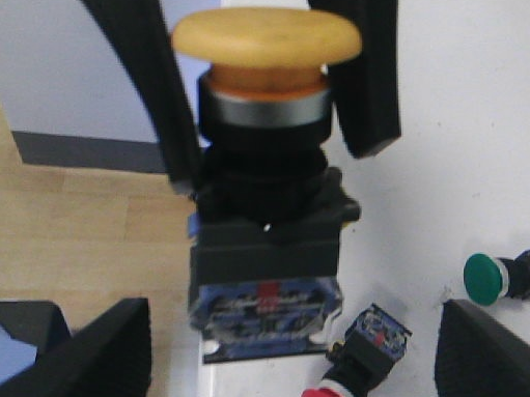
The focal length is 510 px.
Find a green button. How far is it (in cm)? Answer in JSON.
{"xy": [482, 277], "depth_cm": 37.4}
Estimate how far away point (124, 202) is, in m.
1.208
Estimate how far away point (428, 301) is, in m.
0.383
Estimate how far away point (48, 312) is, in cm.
87.9
